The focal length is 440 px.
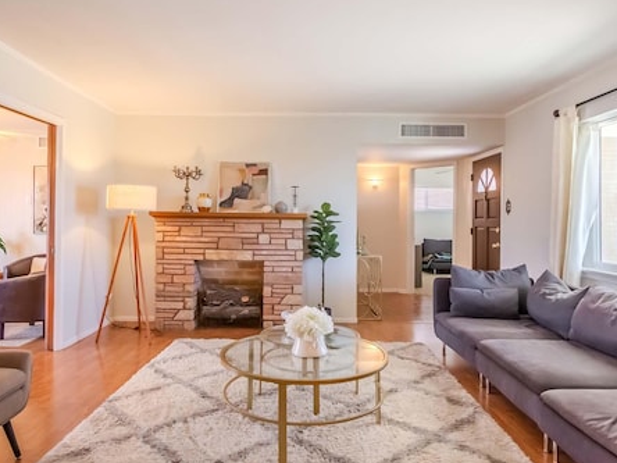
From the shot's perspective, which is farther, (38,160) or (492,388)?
(38,160)

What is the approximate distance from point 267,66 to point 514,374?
285 centimetres

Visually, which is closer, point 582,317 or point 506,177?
point 582,317

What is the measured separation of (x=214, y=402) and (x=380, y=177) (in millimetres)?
5279

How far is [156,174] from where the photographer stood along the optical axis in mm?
5271

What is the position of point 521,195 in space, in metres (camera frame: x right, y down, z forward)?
(2.34, -0.40, 4.87)

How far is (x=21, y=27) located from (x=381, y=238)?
5.78 m

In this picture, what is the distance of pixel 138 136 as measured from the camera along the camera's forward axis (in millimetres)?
5257

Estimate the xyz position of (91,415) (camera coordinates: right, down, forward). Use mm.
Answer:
(-1341, 1126, 2773)

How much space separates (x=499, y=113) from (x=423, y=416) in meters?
3.85

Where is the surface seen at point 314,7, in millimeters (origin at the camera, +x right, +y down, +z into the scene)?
(37, -1336, 2583)

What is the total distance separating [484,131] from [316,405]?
3.99 metres

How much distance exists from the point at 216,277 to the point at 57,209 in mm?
1883

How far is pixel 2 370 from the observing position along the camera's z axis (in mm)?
2274

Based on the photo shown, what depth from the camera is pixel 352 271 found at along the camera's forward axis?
536 centimetres

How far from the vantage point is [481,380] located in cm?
329

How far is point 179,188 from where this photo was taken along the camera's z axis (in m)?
5.28

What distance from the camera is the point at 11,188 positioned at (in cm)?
615

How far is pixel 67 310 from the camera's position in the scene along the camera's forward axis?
4301mm

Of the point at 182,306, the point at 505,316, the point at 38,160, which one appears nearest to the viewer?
the point at 505,316

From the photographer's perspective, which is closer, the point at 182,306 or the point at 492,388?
the point at 492,388

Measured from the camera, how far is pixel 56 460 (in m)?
2.24

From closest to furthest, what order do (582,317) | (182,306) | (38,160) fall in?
(582,317)
(182,306)
(38,160)
